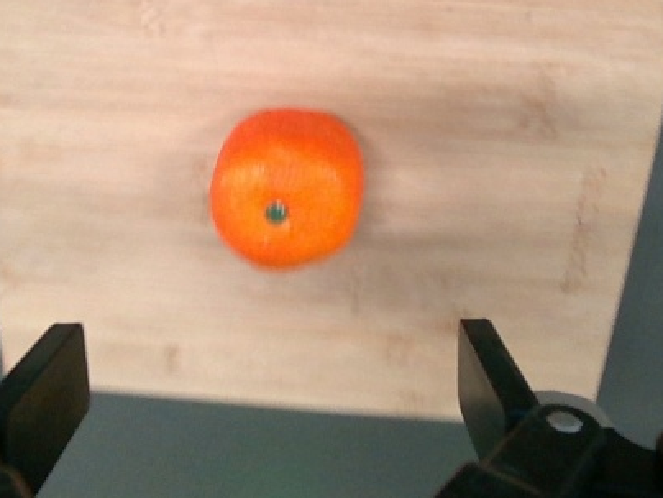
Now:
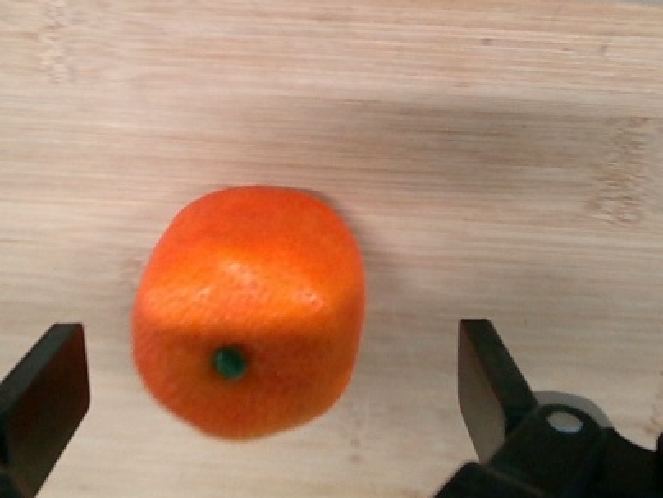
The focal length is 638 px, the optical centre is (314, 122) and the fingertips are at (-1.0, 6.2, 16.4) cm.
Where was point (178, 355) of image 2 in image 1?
[242, 208]
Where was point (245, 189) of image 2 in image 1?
[281, 110]
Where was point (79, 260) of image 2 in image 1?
[162, 163]
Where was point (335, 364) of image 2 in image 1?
[344, 218]
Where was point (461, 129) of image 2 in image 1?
[432, 70]
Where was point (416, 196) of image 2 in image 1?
[399, 117]
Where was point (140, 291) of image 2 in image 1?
[215, 174]
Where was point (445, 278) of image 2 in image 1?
[420, 177]
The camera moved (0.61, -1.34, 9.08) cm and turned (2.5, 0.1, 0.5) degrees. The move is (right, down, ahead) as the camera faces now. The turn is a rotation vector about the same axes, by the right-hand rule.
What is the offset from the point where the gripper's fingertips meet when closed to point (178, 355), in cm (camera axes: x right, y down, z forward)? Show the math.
In image 1: (242, 208)
Lens distortion: small
Corrected for the turn = (242, 208) rotated by (-2.5, -0.1, -0.5) degrees = (241, 237)
Disparity in y = 237 - 355 = -118 px
Pixels from centre = 237 - 122 = 115 px
Depth = (focal length * move down - pixels from centre * move ahead) / disparity = (638 * (-1.34) - 115 * 9.08) / (-118) = (-854.92 - 1044.2) / (-118) = -1899.12 / (-118) = 16.1 cm
Right of the camera = (x - centre x) * depth / focal length = (178 - 314) * 16.1 / 638 = -3.4 cm
Down from the camera = (y - centre y) * depth / focal length = (355 - 122) * 16.1 / 638 = 5.9 cm
From the fingertips = (right, down, depth) - fingertips = (-3.4, 5.9, 16.1) - (-1.0, 6.2, 16.4) = (-2.4, -0.3, -0.3) cm
Would the fingertips close on that exact spot? maybe
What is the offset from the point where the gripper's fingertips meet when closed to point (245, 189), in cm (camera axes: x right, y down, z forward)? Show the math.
In image 1: (281, 110)
Lens distortion: small
Corrected for the turn = (281, 110) rotated by (-2.5, -0.1, -0.5) degrees = (280, 138)
Disparity in y = 138 - 189 = -51 px
Pixels from centre = 138 - 122 = 16 px
Depth = (focal length * move down - pixels from centre * move ahead) / disparity = (638 * (-1.34) - 16 * 9.08) / (-51) = (-854.92 - 145.28) / (-51) = -1000.2 / (-51) = 19.6 cm
Right of the camera = (x - centre x) * depth / focal length = (245 - 314) * 19.6 / 638 = -2.1 cm
Down from the camera = (y - centre y) * depth / focal length = (189 - 122) * 19.6 / 638 = 2.1 cm
From the fingertips = (right, down, depth) - fingertips = (-2.1, 2.1, 19.6) - (-1.0, 6.2, 16.4) = (-1.1, -4.1, 3.2) cm
Would the fingertips close on that exact spot? no
